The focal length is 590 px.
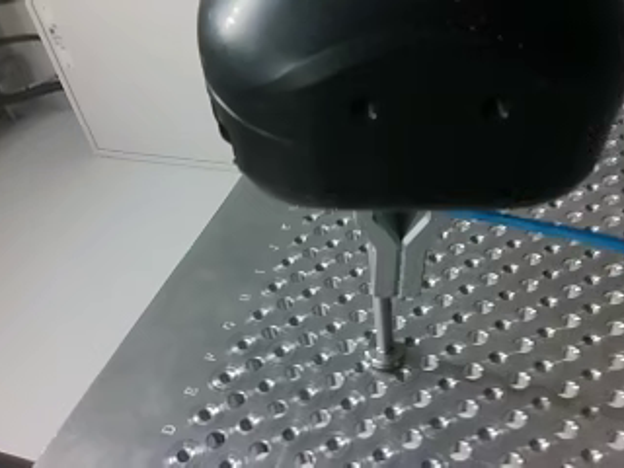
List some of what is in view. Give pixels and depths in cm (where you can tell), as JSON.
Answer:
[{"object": "blue cable", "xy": [615, 242]}, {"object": "thin post", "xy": [383, 330], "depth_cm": 26.2}]

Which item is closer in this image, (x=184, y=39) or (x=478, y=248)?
(x=478, y=248)

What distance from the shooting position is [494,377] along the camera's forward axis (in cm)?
26.1

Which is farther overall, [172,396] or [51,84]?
[51,84]

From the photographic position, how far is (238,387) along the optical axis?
27.6cm

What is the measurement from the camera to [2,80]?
1.917 meters

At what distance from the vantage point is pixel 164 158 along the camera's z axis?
1.676 m

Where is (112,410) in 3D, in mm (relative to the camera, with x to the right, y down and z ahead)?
(-91, 81, 275)

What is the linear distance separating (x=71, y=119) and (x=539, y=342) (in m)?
1.907

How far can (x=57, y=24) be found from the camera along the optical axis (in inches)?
58.28

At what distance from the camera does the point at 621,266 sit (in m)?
0.302

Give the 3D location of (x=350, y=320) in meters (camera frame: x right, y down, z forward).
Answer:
(0.019, 0.044, 0.298)

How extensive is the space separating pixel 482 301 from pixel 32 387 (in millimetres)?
1119

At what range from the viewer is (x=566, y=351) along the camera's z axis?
0.882ft

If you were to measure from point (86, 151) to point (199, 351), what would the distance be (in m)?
1.621

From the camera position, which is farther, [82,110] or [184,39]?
[82,110]

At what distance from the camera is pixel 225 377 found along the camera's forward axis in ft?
0.924

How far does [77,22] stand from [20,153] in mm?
534
